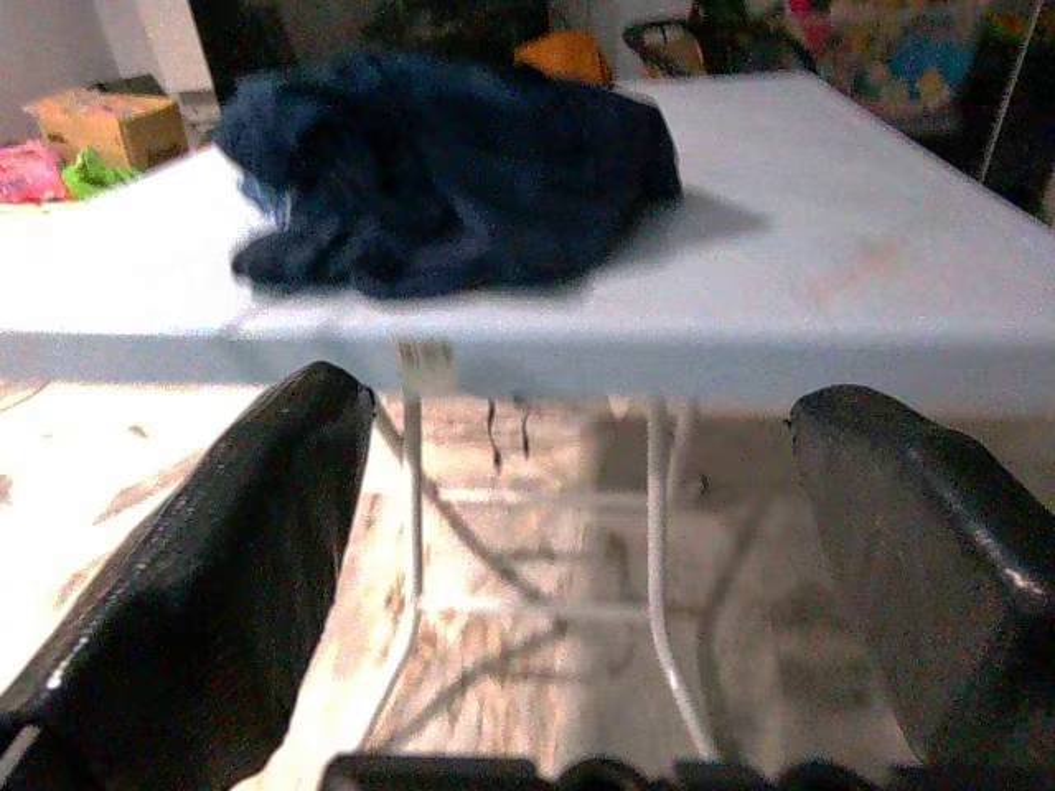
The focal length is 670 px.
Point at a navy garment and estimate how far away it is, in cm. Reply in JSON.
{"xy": [426, 177], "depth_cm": 38.9}
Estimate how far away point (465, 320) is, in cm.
34.6
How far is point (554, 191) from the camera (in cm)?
39.1
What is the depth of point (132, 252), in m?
0.484
